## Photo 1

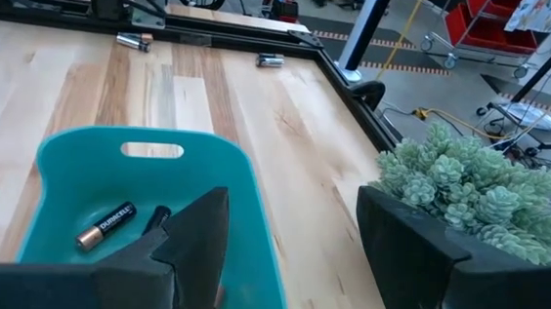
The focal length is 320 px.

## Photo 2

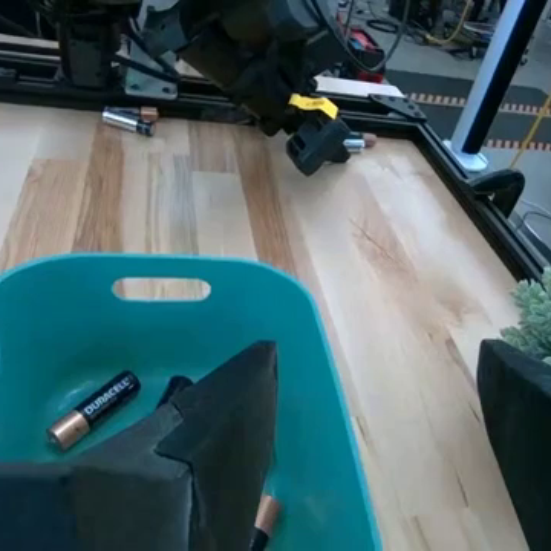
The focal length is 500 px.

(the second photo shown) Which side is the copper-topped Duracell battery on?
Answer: Left.
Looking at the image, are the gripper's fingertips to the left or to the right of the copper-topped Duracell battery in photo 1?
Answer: Right.
